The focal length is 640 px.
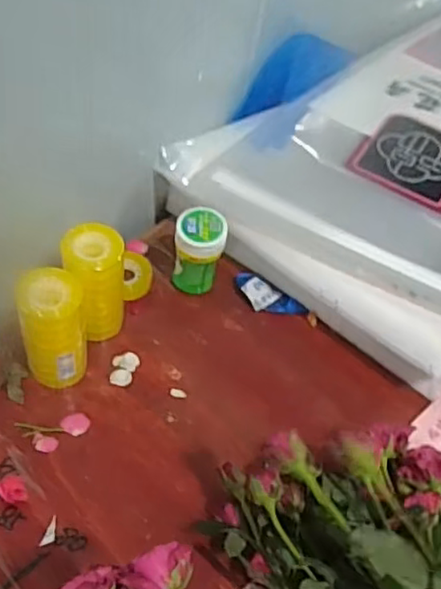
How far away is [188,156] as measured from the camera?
0.775 m

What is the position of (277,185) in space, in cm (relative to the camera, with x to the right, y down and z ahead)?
(6.1, -11.9, 78.9)

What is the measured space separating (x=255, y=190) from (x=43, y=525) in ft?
1.462

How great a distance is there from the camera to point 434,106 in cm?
90.2

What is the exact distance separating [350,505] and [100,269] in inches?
12.70

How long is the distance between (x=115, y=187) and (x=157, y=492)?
1.149 feet

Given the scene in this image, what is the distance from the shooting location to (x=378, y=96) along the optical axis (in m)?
0.900

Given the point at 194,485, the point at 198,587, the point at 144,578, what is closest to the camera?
the point at 144,578

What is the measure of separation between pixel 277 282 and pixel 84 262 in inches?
9.95

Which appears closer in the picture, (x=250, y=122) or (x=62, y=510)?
(x=62, y=510)

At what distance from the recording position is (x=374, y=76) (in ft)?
3.021

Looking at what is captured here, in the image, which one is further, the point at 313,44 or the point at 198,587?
the point at 313,44

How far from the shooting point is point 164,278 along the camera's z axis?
76.4cm

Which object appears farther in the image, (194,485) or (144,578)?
(194,485)

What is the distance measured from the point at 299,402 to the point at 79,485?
0.249 meters

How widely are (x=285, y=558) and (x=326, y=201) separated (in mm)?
423

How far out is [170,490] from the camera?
0.599 metres

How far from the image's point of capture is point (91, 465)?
0.599 m

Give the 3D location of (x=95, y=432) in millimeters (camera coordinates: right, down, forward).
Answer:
(-127, 139, 621)

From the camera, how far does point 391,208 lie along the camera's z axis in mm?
793

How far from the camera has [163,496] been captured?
594 millimetres

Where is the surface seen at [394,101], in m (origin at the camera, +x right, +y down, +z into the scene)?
(0.212, -0.231, 0.898)

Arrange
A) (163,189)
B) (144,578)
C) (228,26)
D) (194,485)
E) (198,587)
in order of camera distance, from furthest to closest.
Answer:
(163,189)
(228,26)
(194,485)
(198,587)
(144,578)
